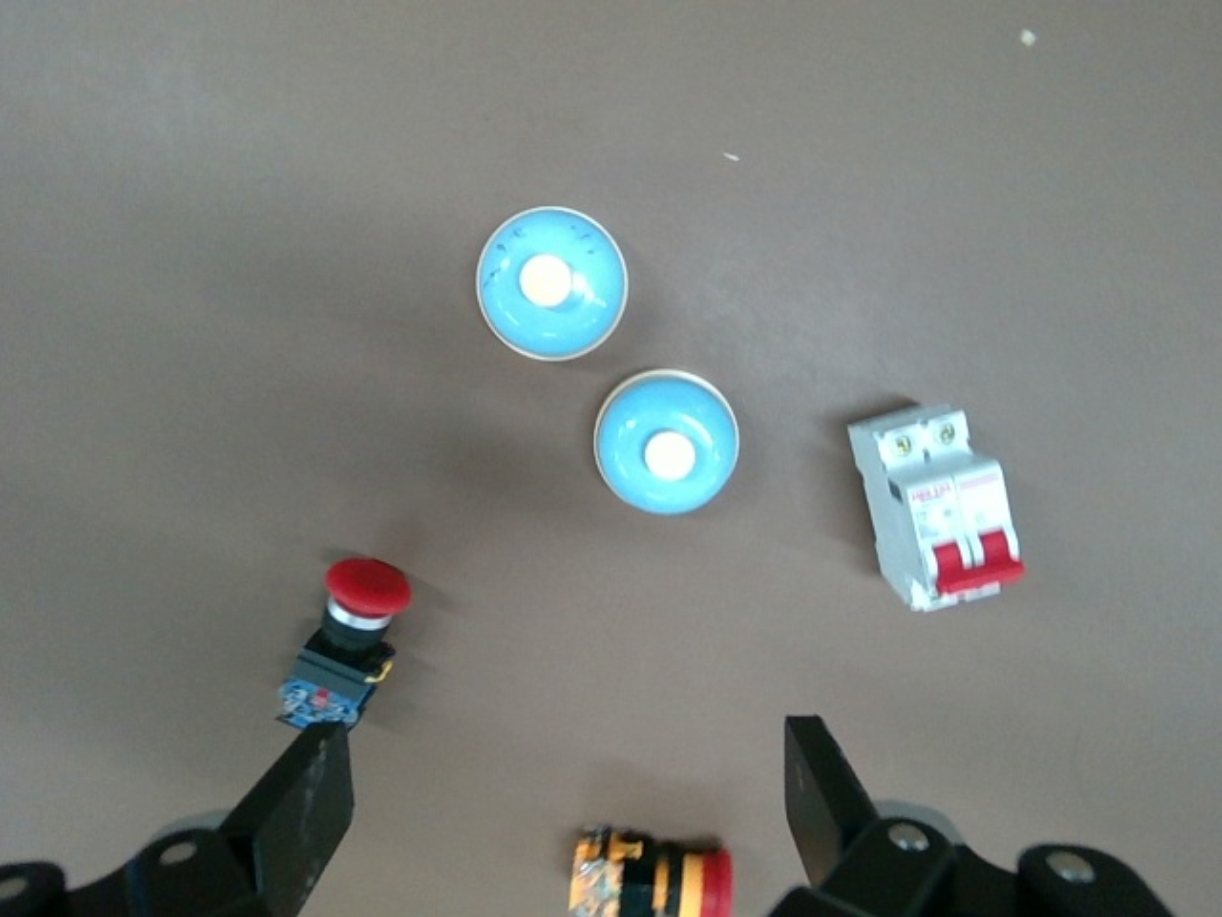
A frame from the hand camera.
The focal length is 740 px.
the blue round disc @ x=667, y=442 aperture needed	2.3 inches.
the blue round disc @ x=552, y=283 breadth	2.3 inches.
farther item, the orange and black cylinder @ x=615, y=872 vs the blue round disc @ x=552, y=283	The orange and black cylinder.
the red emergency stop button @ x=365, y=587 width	1.4 inches.
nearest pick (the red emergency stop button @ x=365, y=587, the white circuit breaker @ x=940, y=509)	The white circuit breaker.
